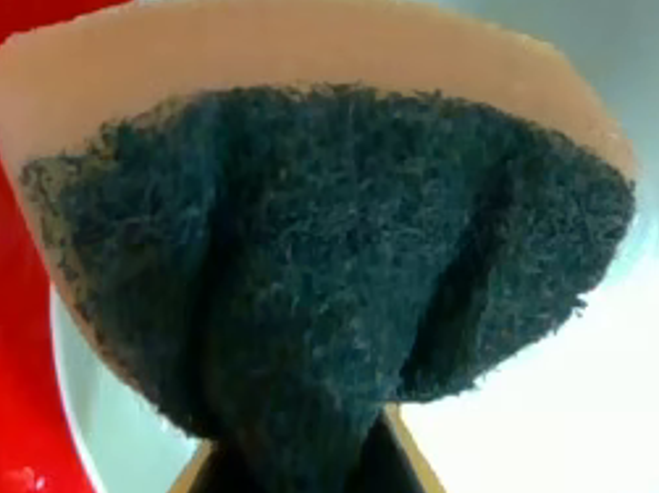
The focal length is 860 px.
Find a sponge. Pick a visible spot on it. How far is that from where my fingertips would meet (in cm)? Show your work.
Where the fingertips would meet: pixel (307, 431), depth ~ 9.5 cm
Sponge: pixel (321, 166), depth ~ 7.4 cm
Ahead = object depth - fingertip depth = 7.4 - 9.5 = -2.1 cm
Right of the fingertips ~ 0.1 cm
Down from the fingertips ~ -3.1 cm
Straight-line distance = sqrt(ahead**2 + right**2 + down**2) = sqrt((-2.1)**2 + 0.1**2 + (-3.1)**2) = 3.7 cm
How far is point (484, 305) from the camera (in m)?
0.081
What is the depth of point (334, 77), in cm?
7.5
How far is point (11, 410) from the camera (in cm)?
15.3
